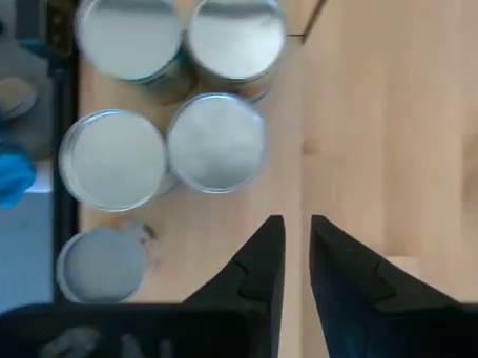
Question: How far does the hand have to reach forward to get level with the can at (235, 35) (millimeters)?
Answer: 157 millimetres.

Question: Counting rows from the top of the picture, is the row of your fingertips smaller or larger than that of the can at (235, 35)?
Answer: Larger.

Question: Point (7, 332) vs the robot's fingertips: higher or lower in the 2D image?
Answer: Lower.

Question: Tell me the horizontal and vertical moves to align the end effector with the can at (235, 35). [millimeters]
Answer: Left by 35 millimetres, up by 62 millimetres.

